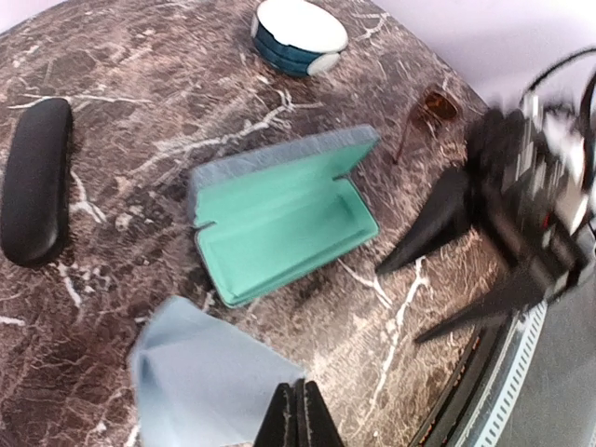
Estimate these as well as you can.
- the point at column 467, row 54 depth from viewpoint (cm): 52.5
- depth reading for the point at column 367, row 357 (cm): 26.4
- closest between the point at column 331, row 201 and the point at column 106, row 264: point at column 106, row 264
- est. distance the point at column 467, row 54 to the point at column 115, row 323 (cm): 73.0
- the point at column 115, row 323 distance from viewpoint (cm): 21.3
